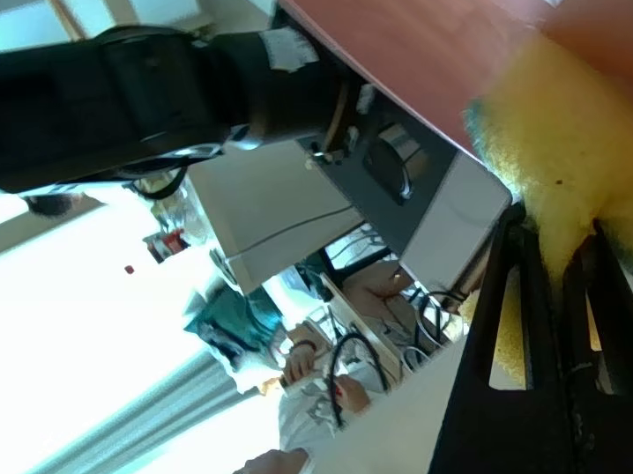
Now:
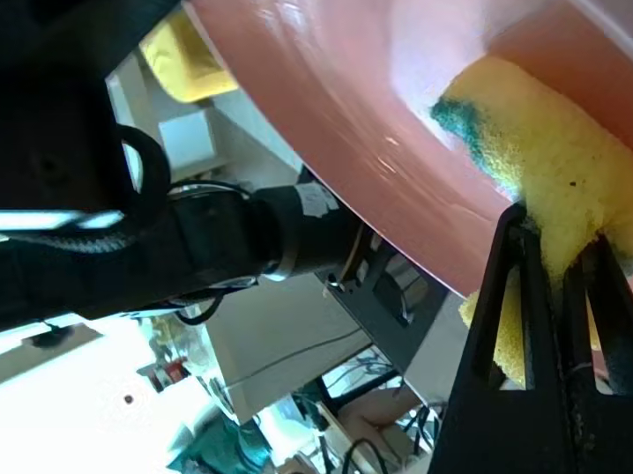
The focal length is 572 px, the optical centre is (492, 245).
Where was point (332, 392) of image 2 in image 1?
[336, 263]
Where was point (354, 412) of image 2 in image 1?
[359, 284]
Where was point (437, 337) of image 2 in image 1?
[439, 220]
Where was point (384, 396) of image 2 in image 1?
[388, 270]
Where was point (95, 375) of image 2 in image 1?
[101, 243]
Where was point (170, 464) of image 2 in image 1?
[186, 327]
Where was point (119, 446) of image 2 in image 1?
[134, 310]
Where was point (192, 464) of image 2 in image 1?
[207, 327]
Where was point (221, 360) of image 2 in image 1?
[218, 233]
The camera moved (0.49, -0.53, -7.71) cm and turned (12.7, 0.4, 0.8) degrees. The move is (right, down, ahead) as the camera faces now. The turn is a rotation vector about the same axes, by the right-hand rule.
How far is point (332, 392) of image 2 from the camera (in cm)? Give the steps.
Match in image 1: (336, 263)
Lens distortion: small
With the camera's turn undone = (336, 263) rotated by (-12.7, -0.4, -0.8) degrees = (328, 395)
Disparity in x = 328 - 332 = -4 px, too small to triangulate
Depth by eye ~ 214.6 cm
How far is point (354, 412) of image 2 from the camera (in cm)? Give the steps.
Match in image 1: (359, 284)
Lens distortion: small
With the camera's turn undone = (359, 284) rotated by (-12.7, -0.4, -0.8) degrees = (351, 418)
Disparity in y = 418 - 412 = 6 px, too small to triangulate
Depth by eye ~ 212.0 cm
